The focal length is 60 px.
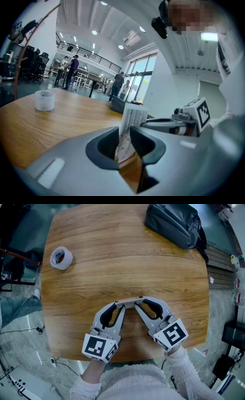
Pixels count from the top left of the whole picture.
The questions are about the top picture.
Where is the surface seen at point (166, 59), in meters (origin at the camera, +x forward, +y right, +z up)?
(1.535, 1.509, 1.360)

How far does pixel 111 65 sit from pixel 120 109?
6.227 metres

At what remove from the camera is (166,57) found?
1449 millimetres

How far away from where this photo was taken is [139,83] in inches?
155.06

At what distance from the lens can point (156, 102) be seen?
2.451 m

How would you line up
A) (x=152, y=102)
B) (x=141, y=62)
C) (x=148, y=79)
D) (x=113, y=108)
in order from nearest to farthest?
(x=113, y=108), (x=152, y=102), (x=148, y=79), (x=141, y=62)

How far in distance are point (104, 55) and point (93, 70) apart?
1958 millimetres

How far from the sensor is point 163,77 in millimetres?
2385

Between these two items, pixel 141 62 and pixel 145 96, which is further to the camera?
pixel 141 62

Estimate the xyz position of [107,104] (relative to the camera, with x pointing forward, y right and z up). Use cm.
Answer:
(64.4, -18.0, -7.7)

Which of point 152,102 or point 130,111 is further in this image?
point 152,102

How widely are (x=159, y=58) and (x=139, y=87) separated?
2.235 meters

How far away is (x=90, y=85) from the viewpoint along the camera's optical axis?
199.85 inches

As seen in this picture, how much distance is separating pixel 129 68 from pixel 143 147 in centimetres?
632.1

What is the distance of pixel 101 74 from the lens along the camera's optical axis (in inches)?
237.71

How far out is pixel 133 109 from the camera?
109 millimetres

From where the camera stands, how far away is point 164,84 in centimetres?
227.2

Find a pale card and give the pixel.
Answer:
(132, 119)
